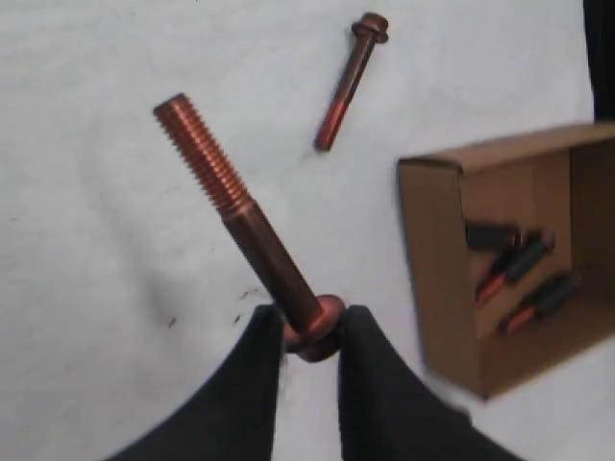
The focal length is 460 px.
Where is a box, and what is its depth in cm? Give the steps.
Location: (433, 259)
Edge pixels: (503, 138), (538, 375)
Size in the image = √((538 - 503)² + (375 - 138)²) = 240 px
Actual size ≈ 14.6 cm
Depth = focal length · actual size / size in the image = 460 · 14.6 / 240 = 28.0 cm
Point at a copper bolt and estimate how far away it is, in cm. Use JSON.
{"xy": [249, 219], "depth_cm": 9.3}
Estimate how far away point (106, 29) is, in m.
0.197
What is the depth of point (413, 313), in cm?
30.8
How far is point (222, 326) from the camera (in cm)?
25.1
